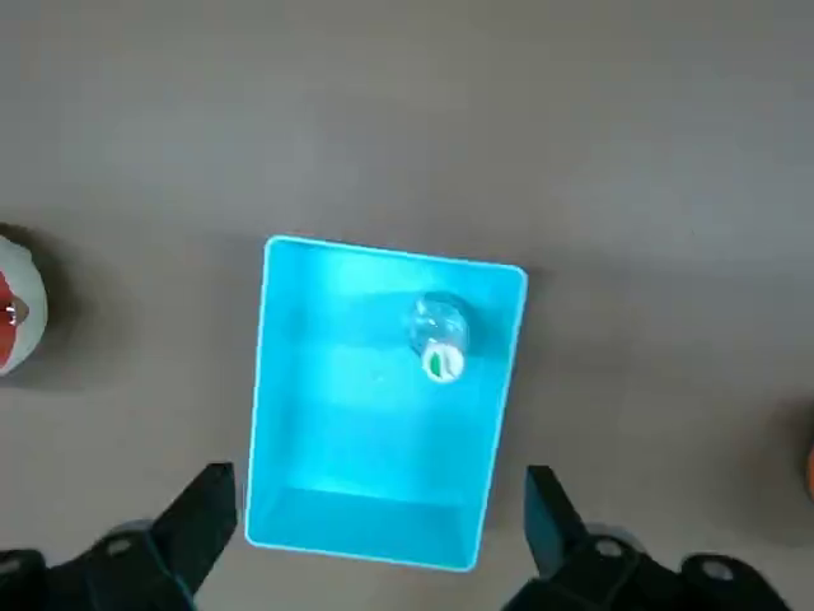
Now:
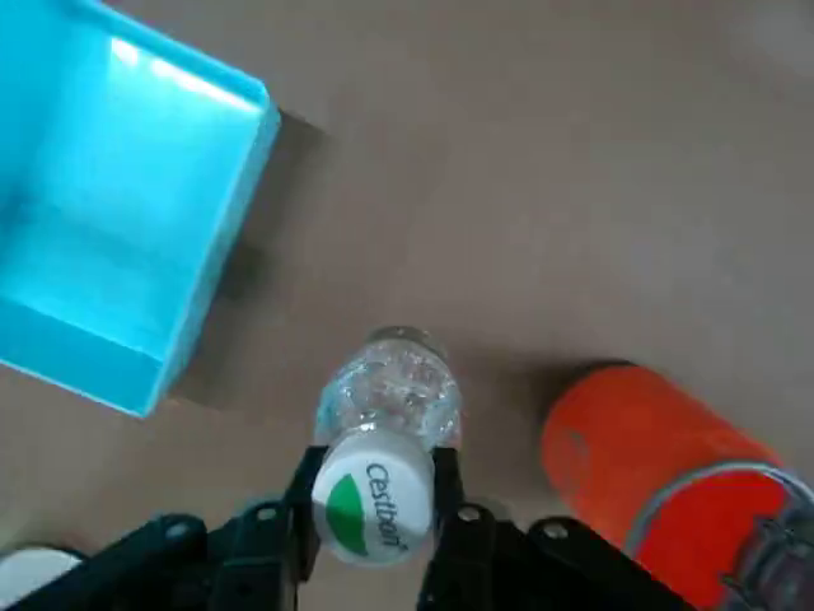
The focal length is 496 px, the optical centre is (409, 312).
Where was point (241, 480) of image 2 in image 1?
hidden
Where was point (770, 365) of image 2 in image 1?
out of view
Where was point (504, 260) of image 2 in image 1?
[734, 333]
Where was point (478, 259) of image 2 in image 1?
[710, 340]
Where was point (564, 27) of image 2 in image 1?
[741, 113]
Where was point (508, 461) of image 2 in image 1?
[785, 515]
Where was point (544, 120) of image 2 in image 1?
[743, 199]
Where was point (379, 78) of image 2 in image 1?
[582, 213]
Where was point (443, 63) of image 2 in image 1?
[636, 181]
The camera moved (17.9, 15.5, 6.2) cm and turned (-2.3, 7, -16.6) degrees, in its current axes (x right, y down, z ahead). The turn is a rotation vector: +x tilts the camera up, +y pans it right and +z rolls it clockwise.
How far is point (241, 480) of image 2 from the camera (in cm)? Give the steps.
In image 1: hidden, so can't triangulate
Depth by eye ≈ 58.9 cm
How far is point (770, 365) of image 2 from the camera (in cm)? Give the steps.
In image 1: out of view, so can't triangulate
Depth by eye ≈ 58.5 cm
